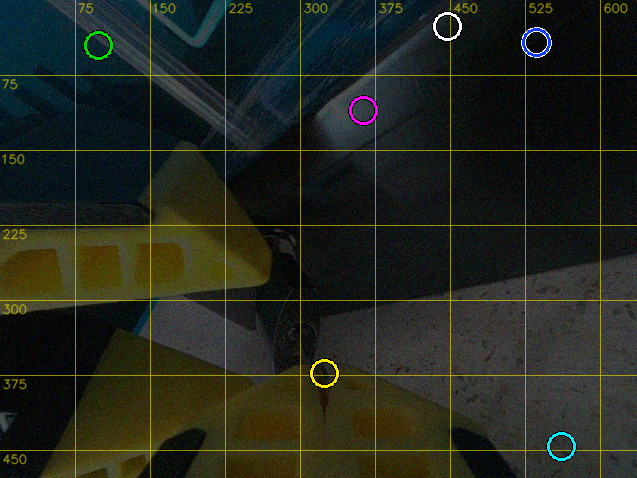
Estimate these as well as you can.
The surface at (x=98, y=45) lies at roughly 61 cm from the camera.
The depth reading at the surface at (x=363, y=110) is 9 cm.
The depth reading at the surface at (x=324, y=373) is 9 cm.
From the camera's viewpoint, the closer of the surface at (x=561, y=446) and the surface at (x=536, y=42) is the surface at (x=536, y=42).
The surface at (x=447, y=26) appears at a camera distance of 7 cm.
